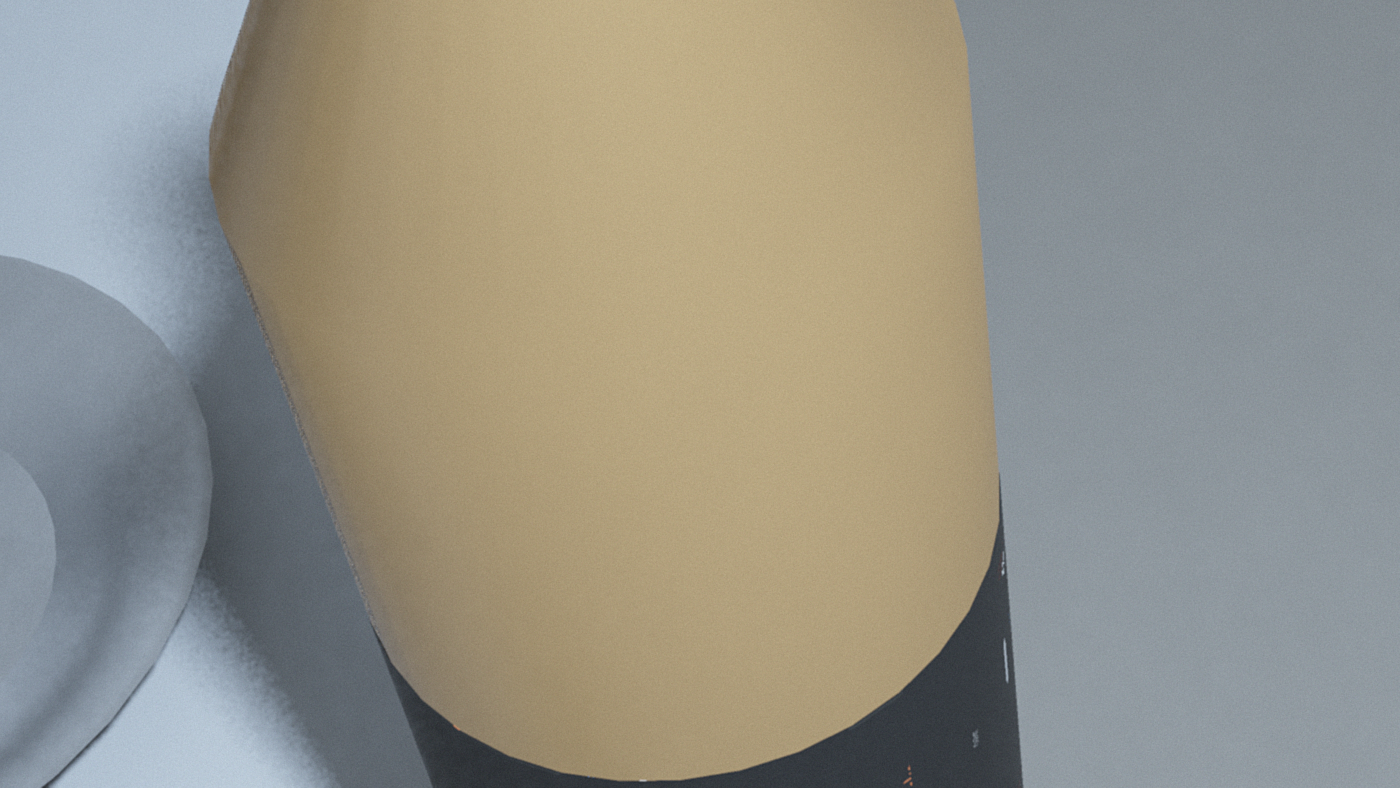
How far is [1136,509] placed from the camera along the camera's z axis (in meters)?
1.422

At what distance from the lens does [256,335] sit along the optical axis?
2.027 feet

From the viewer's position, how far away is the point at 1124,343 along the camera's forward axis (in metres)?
1.497

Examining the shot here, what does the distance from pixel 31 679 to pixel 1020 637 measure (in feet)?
2.893

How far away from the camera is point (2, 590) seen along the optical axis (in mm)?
573

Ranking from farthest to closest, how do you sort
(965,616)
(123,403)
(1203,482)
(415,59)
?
(1203,482) → (123,403) → (965,616) → (415,59)

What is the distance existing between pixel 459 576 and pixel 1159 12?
4.621 ft

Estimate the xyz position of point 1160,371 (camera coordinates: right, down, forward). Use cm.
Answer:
(25.1, -1.2, 148.1)

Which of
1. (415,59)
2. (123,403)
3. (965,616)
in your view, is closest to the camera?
(415,59)

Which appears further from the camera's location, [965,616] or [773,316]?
[965,616]

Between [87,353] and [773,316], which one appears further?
[87,353]

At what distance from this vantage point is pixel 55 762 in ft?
1.715

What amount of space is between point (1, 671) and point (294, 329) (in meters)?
0.287

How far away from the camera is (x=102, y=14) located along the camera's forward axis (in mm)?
700

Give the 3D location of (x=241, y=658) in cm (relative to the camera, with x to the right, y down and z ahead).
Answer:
(-9.4, 5.4, 55.8)

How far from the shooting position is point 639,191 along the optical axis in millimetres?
276

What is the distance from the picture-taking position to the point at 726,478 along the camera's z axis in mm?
299

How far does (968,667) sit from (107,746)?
24.7 centimetres

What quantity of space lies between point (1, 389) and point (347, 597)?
101 mm

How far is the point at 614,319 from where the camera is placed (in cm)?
28.1

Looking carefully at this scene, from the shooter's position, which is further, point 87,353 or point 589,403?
point 87,353

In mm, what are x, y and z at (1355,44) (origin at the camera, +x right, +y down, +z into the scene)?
(393, -209, 1626)

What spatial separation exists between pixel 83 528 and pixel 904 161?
12.94 inches
